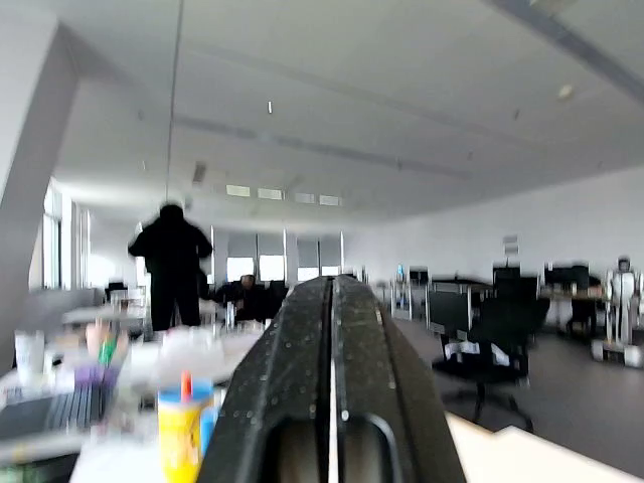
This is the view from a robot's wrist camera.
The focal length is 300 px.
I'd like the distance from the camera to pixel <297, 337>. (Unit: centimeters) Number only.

6.3

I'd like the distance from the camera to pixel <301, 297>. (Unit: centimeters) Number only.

7.6

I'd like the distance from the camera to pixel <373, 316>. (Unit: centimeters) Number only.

6.9

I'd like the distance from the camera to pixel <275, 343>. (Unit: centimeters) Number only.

6.2

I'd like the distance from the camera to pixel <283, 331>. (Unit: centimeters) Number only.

6.4

